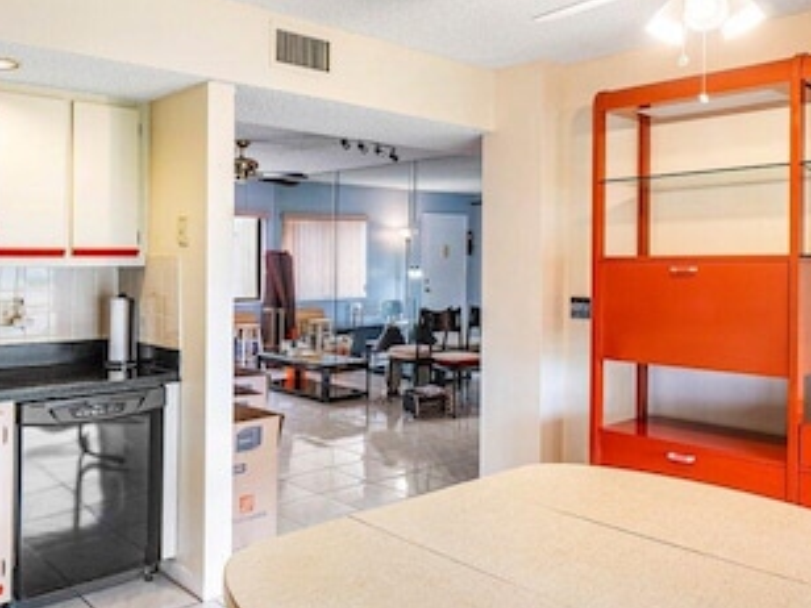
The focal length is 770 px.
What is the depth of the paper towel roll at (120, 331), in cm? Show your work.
Edge pixels: (121, 293), (121, 369)
Real size ≈ 36.2 cm
Size in pixels = 369 - 293 = 76 px
Depth = focal length * real size / size in pixels = 770 * 36.2 / 76 = 366.8 cm
